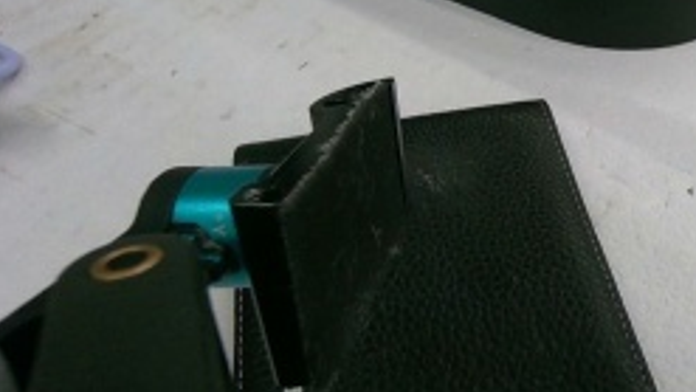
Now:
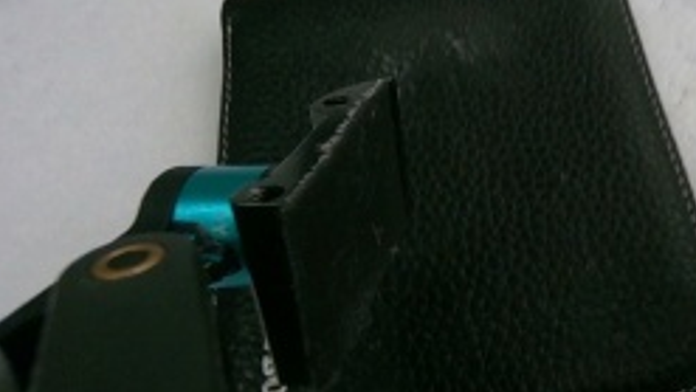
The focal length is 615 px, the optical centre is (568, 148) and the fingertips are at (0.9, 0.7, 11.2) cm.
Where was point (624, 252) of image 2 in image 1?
[565, 335]
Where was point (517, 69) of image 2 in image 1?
[475, 195]
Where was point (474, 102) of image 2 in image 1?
[443, 224]
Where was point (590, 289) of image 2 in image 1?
[540, 366]
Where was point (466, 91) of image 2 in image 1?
[436, 215]
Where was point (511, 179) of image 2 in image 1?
[475, 283]
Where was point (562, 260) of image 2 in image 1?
[517, 345]
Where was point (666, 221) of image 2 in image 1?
[596, 308]
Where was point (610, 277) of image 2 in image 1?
[555, 356]
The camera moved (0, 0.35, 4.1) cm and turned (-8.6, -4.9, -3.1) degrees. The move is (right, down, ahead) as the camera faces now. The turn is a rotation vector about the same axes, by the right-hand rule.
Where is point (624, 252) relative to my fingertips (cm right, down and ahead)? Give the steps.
Match in image 1: (565, 335)
Lens distortion: small
Corrected for the turn = (565, 335) rotated by (8.6, 4.9, 3.1) degrees = (610, 239)
Shift in x = 610 - 624 = -14 px
Pixels from centre = 610 - 568 = 42 px
Depth = (focal length * move right - pixels from centre * move ahead) / shift = (615 * 0 - 42 * 4.1) / (-14) = (0 - 172.2) / (-14) = -172.2 / (-14) = 12.3 cm
Right of the camera = (x - centre x) * depth / focal length = (624 - 568) * 12.3 / 615 = 1.1 cm
Down from the camera = (y - centre y) * depth / focal length = (252 - 148) * 12.3 / 615 = 2.1 cm
Offset = (right, down, depth) - fingertips = (1.1, 2.1, 12.3) - (0.9, 0.7, 11.2) = (0.2, 1.4, 1.1) cm
Would closing now pinch that exact spot? maybe
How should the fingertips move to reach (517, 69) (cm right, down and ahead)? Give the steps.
Match in image 1: (475, 195)
Lens distortion: small
Corrected for the turn = (475, 195) rotated by (8.6, 4.9, 3.1) degrees = (528, 99)
Shift in y = 99 - 69 = 30 px
Pixels from centre = 99 - 148 = -49 px
Depth = (focal length * move down - pixels from centre * move ahead) / shift = (615 * 0.35 - (-49) * 4.1) / 30 = (215.25 - (-200.9)) / 30 = 416.15 / 30 = 13.9 cm
Right of the camera = (x - centre x) * depth / focal length = (517 - 568) * 13.9 / 615 = -1.2 cm
Down from the camera = (y - centre y) * depth / focal length = (69 - 148) * 13.9 / 615 = -1.8 cm
Offset = (right, down, depth) - fingertips = (-1.2, -1.8, 13.9) - (0.9, 0.7, 11.2) = (-2.1, -2.5, 2.7) cm
Would closing now pinch that exact spot? no
